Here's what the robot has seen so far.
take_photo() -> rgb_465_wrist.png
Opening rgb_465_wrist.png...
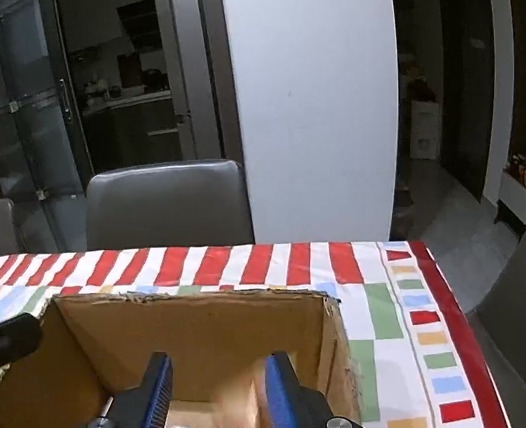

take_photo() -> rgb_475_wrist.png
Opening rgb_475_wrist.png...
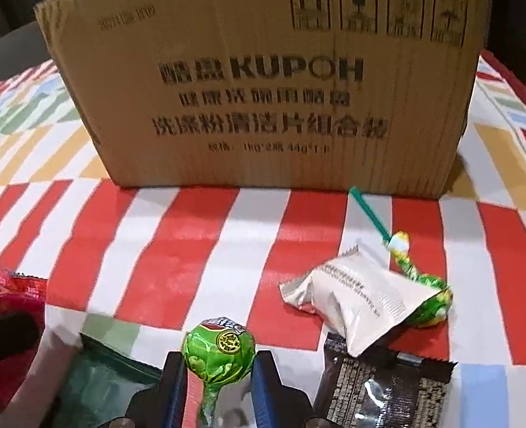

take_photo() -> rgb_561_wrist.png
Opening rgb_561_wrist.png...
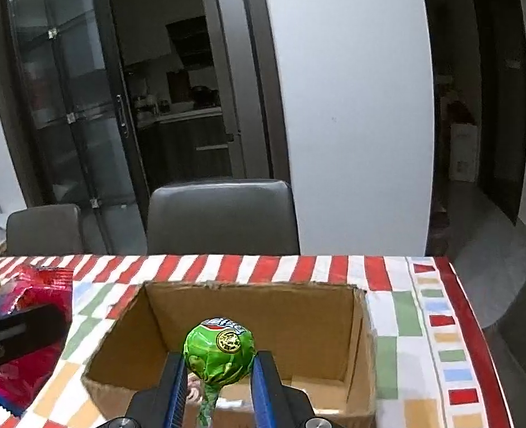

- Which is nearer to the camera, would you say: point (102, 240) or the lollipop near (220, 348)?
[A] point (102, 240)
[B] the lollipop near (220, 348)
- [B]
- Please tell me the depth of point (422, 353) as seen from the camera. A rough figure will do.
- 0.4 m
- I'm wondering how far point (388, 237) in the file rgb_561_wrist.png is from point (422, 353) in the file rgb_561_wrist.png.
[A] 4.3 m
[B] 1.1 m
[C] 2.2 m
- [B]
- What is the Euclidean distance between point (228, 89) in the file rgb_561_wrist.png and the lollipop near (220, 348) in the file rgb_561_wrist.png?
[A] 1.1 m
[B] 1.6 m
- [B]
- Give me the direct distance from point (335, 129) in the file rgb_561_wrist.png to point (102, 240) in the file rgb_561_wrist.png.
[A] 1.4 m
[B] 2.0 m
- [A]
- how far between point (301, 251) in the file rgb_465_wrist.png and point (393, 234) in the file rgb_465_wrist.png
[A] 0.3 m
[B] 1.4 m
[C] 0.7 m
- [B]
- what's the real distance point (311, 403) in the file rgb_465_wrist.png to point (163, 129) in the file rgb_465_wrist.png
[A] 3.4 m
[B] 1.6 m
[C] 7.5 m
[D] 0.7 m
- [A]
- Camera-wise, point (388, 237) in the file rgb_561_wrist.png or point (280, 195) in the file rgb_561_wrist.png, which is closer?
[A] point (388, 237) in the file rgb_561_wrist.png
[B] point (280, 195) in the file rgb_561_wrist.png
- [B]
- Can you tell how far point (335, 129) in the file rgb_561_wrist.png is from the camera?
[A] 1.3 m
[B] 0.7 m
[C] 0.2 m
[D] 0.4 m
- [A]
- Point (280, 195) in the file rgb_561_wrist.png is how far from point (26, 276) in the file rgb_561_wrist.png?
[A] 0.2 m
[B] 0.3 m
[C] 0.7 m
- [C]
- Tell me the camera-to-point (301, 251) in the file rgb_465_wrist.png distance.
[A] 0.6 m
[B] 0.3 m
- [A]
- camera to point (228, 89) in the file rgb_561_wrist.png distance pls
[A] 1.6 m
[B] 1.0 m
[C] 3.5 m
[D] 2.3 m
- [A]
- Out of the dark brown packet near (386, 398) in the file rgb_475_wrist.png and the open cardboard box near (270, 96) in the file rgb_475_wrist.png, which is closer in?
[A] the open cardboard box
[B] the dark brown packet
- [B]
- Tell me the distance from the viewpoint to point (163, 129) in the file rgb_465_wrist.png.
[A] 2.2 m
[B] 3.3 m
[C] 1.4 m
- [B]
